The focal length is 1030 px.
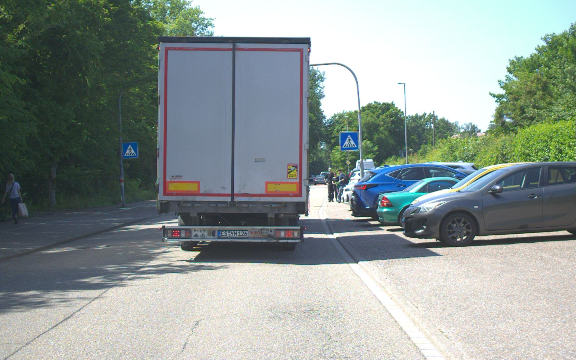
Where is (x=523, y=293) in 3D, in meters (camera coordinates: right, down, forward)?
(2.83, 1.38, 12.27)

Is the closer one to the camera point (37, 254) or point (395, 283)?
point (395, 283)

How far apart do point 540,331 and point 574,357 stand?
1.22 meters

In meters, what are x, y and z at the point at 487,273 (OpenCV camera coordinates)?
(2.90, 1.40, 14.84)

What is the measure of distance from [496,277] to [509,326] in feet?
14.6

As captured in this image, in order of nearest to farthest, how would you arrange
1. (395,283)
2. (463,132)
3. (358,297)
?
(358,297), (395,283), (463,132)

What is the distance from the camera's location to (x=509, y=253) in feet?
60.0

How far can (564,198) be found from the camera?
18888 millimetres

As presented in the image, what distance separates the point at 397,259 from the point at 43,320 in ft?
27.1

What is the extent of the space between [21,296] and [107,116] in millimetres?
33440

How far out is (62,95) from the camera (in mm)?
41261

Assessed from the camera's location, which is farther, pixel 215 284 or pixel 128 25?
pixel 128 25

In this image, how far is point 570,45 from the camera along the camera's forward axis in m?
62.2

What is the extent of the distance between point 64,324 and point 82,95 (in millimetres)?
32820

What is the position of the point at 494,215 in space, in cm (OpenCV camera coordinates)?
(381, 71, 1881)

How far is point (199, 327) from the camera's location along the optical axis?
34.5ft

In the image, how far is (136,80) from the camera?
5515 cm

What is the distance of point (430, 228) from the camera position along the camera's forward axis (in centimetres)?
1908

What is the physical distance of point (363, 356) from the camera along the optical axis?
8595 millimetres

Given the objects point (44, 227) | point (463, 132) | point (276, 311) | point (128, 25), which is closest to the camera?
point (276, 311)

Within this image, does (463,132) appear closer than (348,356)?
No

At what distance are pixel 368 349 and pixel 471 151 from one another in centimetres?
3989

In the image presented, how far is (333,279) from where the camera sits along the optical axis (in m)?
15.2
